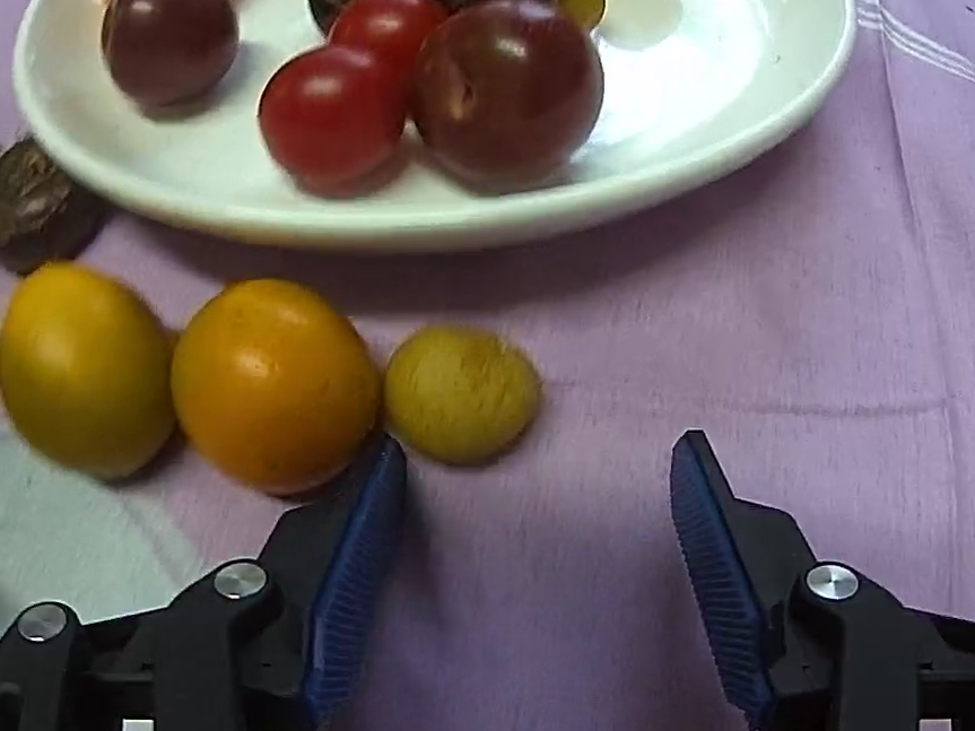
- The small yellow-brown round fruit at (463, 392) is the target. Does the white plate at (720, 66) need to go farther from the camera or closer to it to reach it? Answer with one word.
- closer
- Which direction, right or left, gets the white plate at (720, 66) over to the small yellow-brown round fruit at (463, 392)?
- left
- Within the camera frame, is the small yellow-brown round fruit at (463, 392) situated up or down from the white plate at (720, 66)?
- down
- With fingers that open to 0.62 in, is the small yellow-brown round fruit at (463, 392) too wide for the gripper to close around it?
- yes
